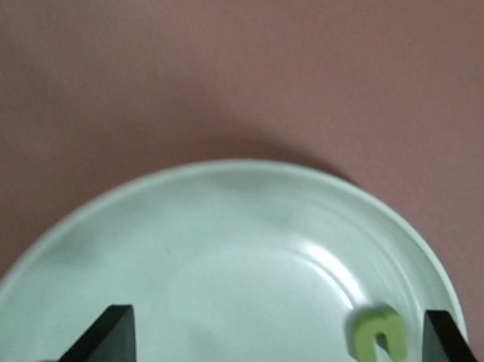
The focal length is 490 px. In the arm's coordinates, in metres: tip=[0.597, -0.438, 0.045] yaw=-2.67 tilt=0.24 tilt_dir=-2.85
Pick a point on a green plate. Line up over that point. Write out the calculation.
Green plate: pixel (244, 261)
Where the gripper would land: (261, 281)
Error right in the picture ≈ -0.007 m
Error up in the picture ≈ 0.010 m
Picture right, in the arm's axes = (cos(yaw), sin(yaw)) = (cos(-2.67), sin(-2.67)) = (-0.891, -0.454)
Picture up, in the arm's axes = (-sin(yaw), cos(yaw)) = (0.454, -0.891)
Move = error right × picture right + error up × picture up = -0.007 × (-0.891, -0.454) + 0.010 × (0.454, -0.891) = (0.011, -0.006) m
Target = tip + move = (0.597, -0.438) + (0.011, -0.006) = (0.608, -0.444) m
Distance to move = √(0.011² + (-0.006)²) = 0.013 m
Lined up already (within 0.02 m)? 0.013 < 0.02, so yes
